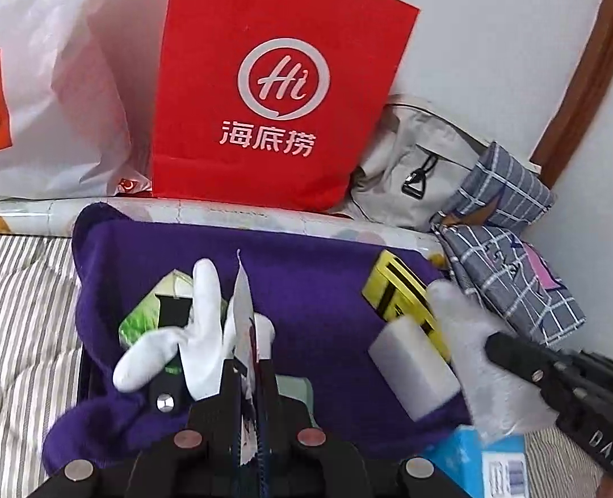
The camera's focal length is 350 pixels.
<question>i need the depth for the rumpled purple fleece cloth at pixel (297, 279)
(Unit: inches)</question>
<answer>13.3</answer>
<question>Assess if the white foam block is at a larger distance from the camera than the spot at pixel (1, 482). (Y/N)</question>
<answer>Y</answer>
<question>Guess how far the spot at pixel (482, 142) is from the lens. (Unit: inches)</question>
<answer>16.1</answer>
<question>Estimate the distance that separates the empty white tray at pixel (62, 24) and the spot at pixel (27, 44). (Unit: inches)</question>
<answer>no empty white tray in this image</answer>
